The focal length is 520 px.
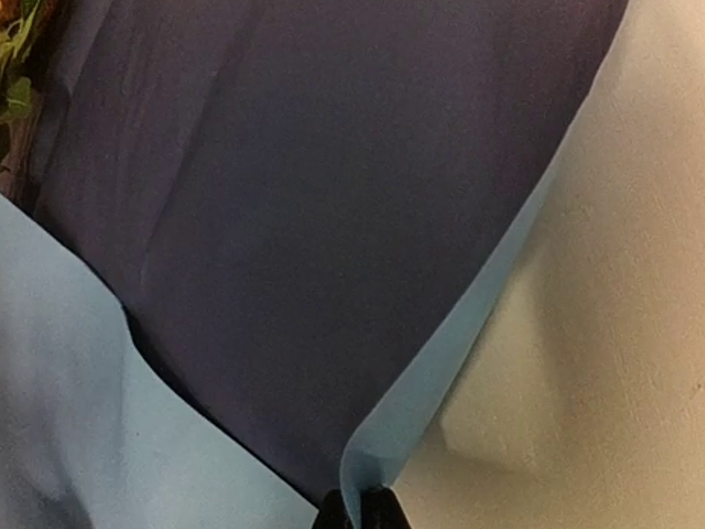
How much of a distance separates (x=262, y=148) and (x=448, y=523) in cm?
11.3

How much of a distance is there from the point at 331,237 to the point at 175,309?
0.061m

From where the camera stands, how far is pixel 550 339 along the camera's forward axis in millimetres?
102

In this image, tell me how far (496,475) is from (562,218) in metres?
0.056

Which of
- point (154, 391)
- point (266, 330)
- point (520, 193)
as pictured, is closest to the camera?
point (520, 193)

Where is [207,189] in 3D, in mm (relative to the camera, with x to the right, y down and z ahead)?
(-46, -23, 159)

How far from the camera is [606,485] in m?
0.090

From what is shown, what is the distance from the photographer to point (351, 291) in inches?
5.12

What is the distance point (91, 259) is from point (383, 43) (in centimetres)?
14.0

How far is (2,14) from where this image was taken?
0.209 meters

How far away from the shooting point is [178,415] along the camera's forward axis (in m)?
0.155

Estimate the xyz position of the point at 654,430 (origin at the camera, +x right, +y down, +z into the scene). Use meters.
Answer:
(0.059, 0.033, 0.087)

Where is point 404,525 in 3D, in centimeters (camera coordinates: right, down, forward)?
(0.9, 4.4, 8.0)

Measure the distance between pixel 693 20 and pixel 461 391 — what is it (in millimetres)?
100

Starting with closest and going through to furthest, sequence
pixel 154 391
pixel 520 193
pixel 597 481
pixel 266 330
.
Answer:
pixel 597 481
pixel 520 193
pixel 266 330
pixel 154 391

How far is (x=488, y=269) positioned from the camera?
11.3cm

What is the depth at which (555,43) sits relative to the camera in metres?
0.111

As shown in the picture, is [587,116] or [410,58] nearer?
[587,116]

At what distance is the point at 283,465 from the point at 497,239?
81 millimetres

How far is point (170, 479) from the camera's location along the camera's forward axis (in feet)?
0.499

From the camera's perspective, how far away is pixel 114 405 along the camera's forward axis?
0.572 feet

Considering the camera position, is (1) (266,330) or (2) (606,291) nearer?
(2) (606,291)

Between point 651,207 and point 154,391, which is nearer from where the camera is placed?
point 651,207
